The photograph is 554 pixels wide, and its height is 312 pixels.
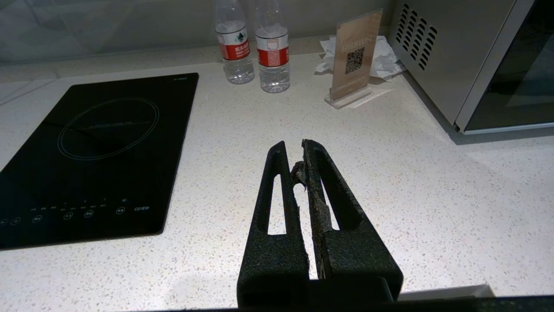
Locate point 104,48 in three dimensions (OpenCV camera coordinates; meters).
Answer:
(-0.426, -0.268, 0.675)

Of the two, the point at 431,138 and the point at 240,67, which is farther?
the point at 240,67

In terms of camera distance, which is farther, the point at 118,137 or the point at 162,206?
the point at 118,137

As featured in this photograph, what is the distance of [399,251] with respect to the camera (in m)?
0.35

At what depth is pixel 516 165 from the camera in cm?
43.4

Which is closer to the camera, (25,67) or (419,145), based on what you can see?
(419,145)

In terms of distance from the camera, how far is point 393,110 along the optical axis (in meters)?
0.53

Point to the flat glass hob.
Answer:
(100,152)

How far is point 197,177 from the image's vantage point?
44.3 centimetres

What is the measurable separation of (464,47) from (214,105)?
44.6 cm

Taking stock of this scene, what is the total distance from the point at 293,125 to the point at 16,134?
549 millimetres

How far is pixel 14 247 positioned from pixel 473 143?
0.70 m

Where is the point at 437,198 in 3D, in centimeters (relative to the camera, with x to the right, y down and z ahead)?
(22.5, 5.6, 39.7)

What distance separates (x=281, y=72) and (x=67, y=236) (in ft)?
1.47

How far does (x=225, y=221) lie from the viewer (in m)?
0.39

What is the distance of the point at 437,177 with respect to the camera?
42.2 cm

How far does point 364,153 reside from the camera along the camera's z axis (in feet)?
1.51

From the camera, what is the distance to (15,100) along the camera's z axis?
637mm
